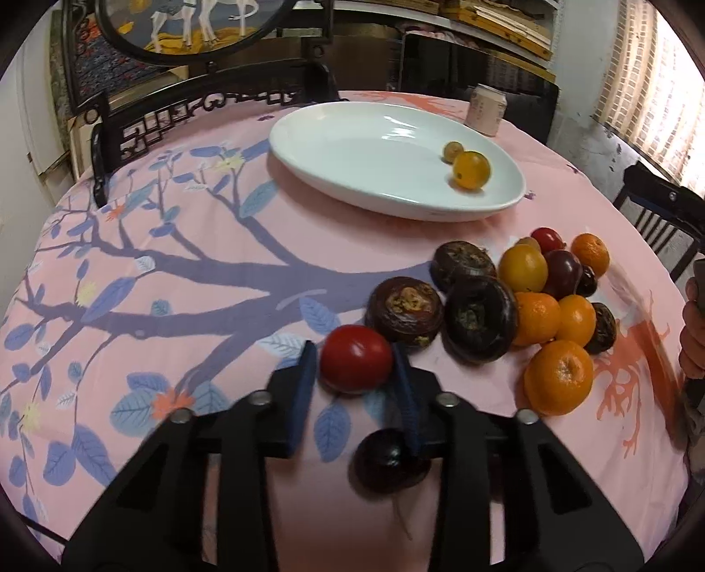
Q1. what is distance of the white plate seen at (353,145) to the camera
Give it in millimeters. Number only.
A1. 269

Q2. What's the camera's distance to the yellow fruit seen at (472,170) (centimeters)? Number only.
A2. 21.7

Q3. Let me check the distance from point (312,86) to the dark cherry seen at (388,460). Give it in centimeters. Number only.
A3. 48.8

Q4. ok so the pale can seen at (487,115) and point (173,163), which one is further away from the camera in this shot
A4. pale can seen at (487,115)

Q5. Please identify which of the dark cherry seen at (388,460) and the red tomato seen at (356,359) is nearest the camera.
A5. dark cherry

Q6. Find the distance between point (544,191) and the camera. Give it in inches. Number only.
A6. 10.8

